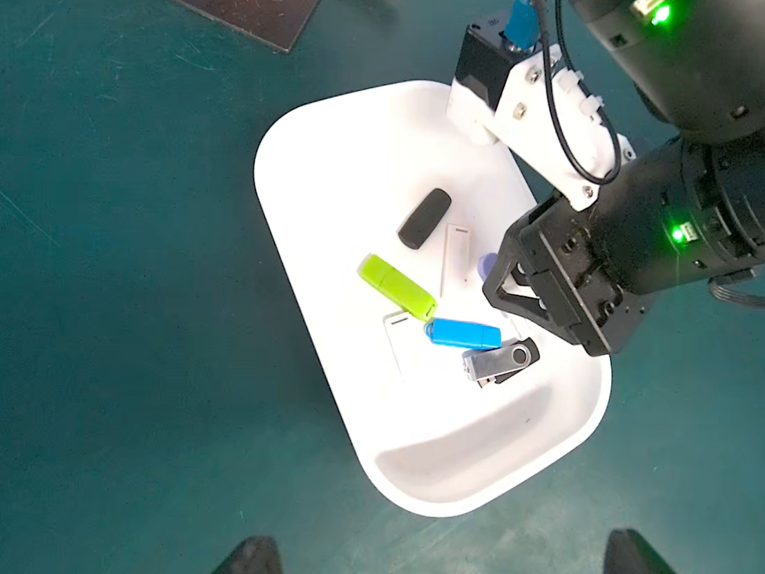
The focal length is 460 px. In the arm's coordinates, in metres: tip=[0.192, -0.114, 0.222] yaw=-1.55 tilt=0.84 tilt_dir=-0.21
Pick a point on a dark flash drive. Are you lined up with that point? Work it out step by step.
Dark flash drive: pixel (423, 219)
Where the gripper would land if it went straight down: (373, 473)
Offset right in the picture ≈ 0.033 m
Offset up in the picture ≈ 0.154 m
Picture right, in the arm's axes = (cos(yaw), sin(yaw)) = (cos(-1.55), sin(-1.55)) = (0.021, -1.000)
Picture up, in the arm's axes = (-sin(yaw), cos(yaw)) = (1.000, 0.021)
Move = offset right × picture right + offset up × picture up = 0.033 × (0.021, -1.000) + 0.154 × (1.000, 0.021) = (0.155, -0.030) m
New position = tip + move = (0.192, -0.114) + (0.155, -0.030) = (0.347, -0.144) m
Length of the move = √(0.155² + (-0.030)²) = 0.158 m
Lined up (within 0.02 m)? 0.158 ≥ 0.02, so no
